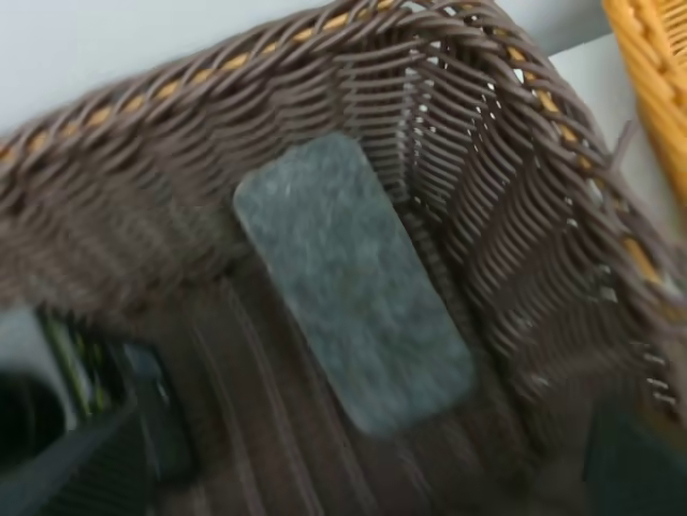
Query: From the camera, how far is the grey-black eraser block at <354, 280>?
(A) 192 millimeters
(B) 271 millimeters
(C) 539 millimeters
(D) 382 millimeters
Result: B
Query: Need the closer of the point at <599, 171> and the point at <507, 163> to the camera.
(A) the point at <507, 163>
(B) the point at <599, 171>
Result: B
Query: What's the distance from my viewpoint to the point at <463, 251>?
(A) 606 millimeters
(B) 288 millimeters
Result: B
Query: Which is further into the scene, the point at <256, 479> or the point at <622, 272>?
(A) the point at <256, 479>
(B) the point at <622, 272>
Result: A
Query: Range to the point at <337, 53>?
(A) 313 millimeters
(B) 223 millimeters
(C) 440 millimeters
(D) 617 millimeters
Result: B
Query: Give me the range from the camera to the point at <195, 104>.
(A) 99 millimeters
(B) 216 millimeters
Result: B
